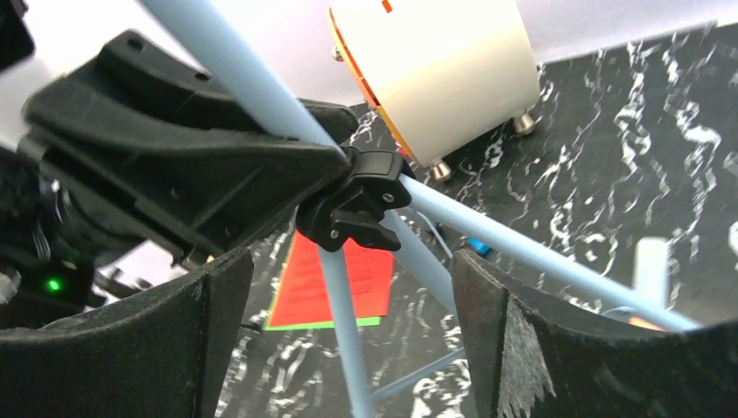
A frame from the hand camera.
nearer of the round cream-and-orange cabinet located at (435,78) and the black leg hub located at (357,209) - The black leg hub
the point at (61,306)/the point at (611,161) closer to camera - The point at (61,306)
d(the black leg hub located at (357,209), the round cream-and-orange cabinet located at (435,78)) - 0.28 metres
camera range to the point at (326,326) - 0.51 metres
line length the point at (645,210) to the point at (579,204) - 0.06 metres
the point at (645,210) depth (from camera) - 0.37 metres
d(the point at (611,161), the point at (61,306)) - 0.51 metres
